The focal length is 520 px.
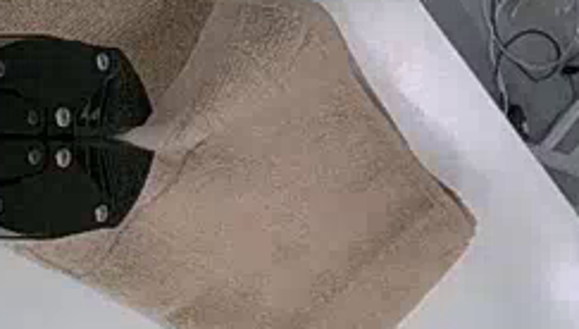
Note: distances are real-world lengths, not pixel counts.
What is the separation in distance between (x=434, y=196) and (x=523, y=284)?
162mm

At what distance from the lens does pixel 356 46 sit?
1.014 feet

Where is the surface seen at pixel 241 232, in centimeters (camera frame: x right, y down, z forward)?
(-2.7, 3.9, 30.4)

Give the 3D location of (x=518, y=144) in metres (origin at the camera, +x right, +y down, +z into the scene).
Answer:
(0.174, -0.015, 0.382)

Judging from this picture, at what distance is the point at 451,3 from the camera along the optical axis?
1.276m

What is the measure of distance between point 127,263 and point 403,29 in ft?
0.696

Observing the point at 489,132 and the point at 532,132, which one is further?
the point at 532,132

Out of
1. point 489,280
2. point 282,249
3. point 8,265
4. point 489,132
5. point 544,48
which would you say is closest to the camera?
point 8,265

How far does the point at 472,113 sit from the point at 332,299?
6.34 inches

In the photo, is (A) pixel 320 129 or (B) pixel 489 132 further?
(B) pixel 489 132

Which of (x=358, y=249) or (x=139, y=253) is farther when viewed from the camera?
(x=358, y=249)

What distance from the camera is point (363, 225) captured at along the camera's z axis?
33.1 cm

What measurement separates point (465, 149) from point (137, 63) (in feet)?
0.759

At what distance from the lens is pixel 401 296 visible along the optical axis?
349mm

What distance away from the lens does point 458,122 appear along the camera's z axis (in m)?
0.355

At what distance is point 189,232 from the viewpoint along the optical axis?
292mm

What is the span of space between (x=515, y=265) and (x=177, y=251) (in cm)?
28.0

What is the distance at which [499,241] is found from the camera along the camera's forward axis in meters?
0.403

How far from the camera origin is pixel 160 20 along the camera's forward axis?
0.257 m

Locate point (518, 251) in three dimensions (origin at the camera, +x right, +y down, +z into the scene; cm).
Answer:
(18.8, 7.1, 41.5)

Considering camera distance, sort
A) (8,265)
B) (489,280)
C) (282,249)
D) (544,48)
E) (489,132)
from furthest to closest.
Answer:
(544,48)
(489,280)
(489,132)
(282,249)
(8,265)

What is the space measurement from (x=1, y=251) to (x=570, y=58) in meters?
1.596

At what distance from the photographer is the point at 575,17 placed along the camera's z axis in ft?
4.707
